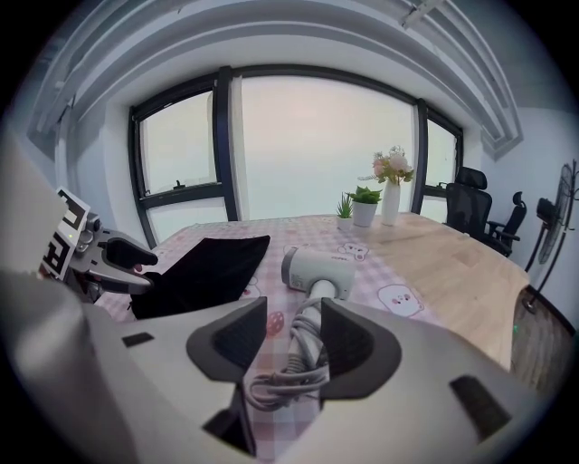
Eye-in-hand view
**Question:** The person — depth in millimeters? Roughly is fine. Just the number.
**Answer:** Person not visible

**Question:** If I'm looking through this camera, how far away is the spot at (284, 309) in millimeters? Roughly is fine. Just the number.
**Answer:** 202

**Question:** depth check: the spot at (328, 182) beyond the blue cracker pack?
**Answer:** Not in frame

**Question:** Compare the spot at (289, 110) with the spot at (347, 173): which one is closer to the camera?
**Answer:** spot at (289, 110)

